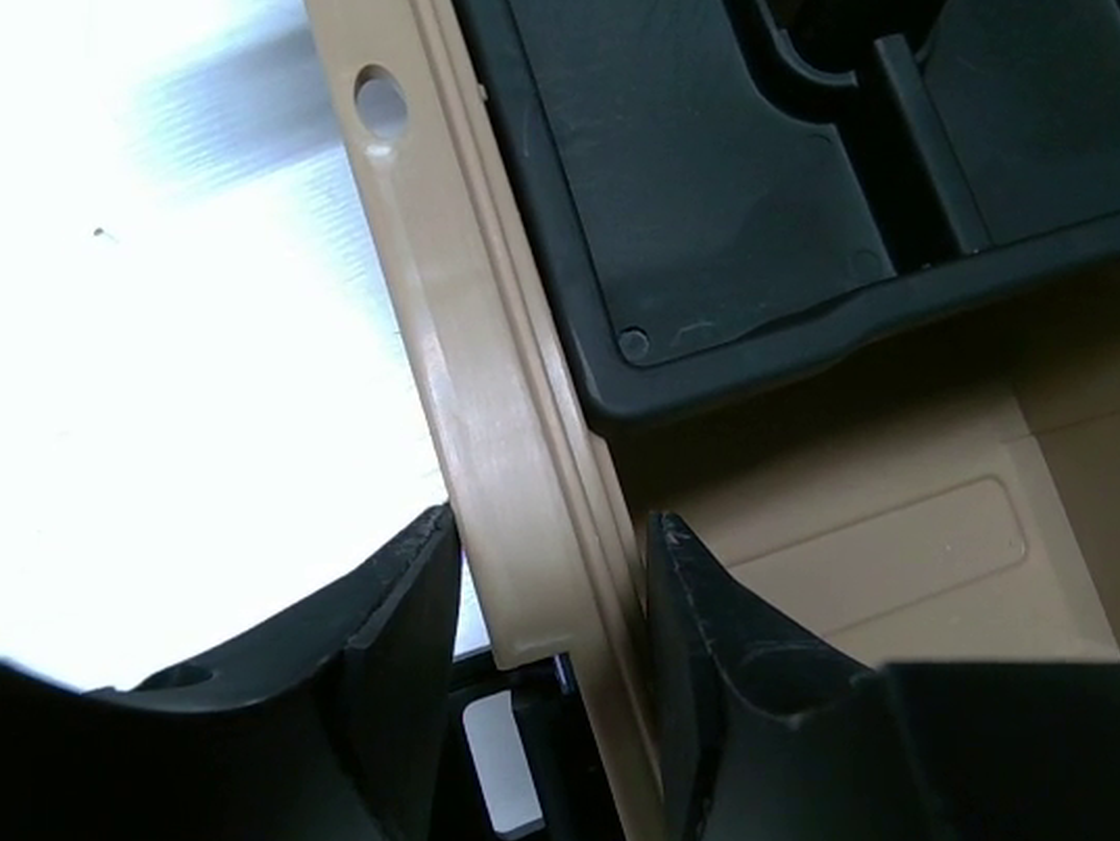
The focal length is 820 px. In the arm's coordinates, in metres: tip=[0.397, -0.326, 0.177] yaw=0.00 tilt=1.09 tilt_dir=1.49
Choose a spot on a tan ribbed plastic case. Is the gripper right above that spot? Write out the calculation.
Tan ribbed plastic case: at (1027, 481)
Spot straight below the gripper: (553, 529)
Offset right in the picture ≈ 0.182 m
Offset up in the picture ≈ 0.030 m
Picture right, in the arm's axes = (cos(yaw), sin(yaw)) = (cos(0.00), sin(0.00)) = (1.000, 0.000)
Picture up, in the arm's axes = (-sin(yaw), cos(yaw)) = (0.000, 1.000)
Move = offset right × picture right + offset up × picture up = 0.182 × (1.000, 0.000) + 0.030 × (0.000, 1.000) = (0.182, 0.030) m
New position = tip + move = (0.397, -0.326) + (0.182, 0.030) = (0.579, -0.296) m
Length of the move = √(0.182² + 0.030²) = 0.184 m
Lined up (within 0.02 m)? 0.184 ≥ 0.02, so no
